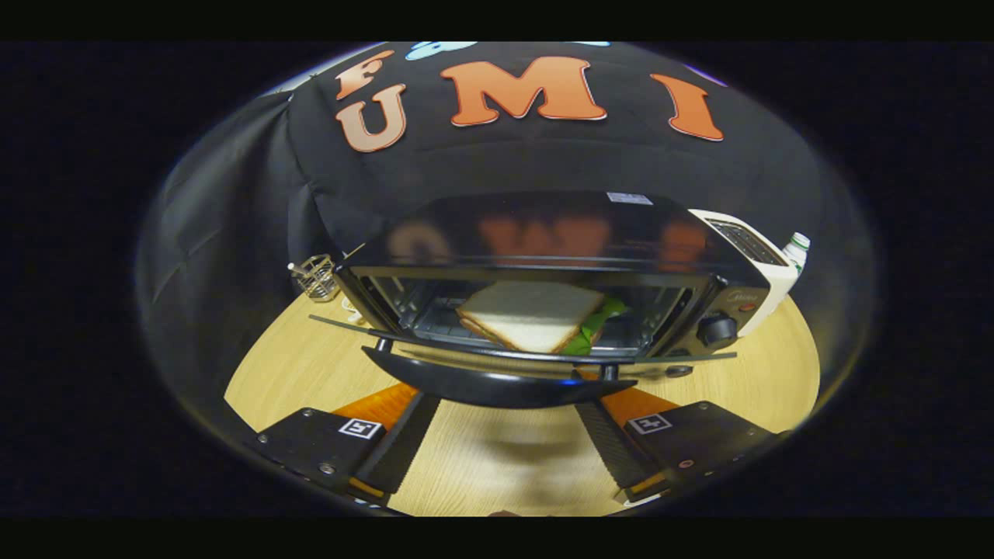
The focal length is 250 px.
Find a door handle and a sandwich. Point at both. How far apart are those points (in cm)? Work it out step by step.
Door handle: at (497, 385), depth ≈ 9.0 cm
Sandwich: at (528, 314), depth ≈ 25.6 cm
Gap in the image plane ≈ 3.0 cm
Depth gap = 25.6 - 9.0 = 16.6 cm
Total distance = sqrt(gap in the image plane^2 + depth gap^2) = sqrt(3.0^2 + 16.6^2) = 16.9 cm
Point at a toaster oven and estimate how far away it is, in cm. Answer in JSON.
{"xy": [559, 264], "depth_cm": 16.4}
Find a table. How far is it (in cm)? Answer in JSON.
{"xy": [295, 365], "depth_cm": 36.7}
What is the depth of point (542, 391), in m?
0.090
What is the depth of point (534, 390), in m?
0.090
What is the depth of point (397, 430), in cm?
7.9
